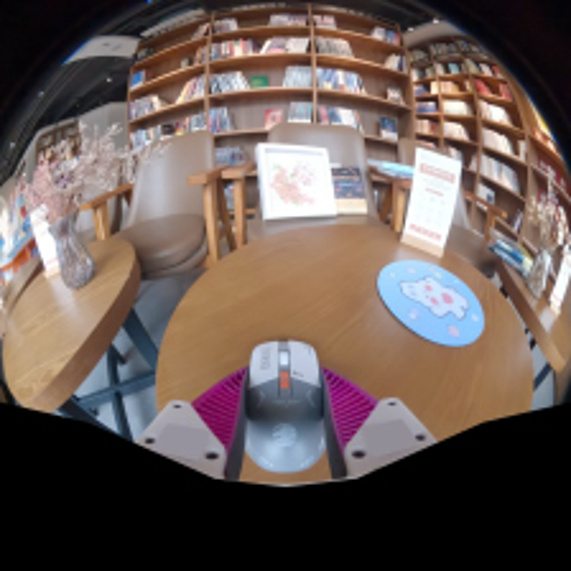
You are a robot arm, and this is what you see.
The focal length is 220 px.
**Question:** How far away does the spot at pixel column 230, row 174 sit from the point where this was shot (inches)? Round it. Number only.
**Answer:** 25

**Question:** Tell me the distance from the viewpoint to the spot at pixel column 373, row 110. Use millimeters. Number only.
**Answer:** 1451

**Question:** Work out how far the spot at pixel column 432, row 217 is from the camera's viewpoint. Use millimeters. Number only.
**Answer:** 380

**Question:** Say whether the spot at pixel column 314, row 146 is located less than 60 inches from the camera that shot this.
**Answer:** Yes

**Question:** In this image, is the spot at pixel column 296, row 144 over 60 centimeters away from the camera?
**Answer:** Yes

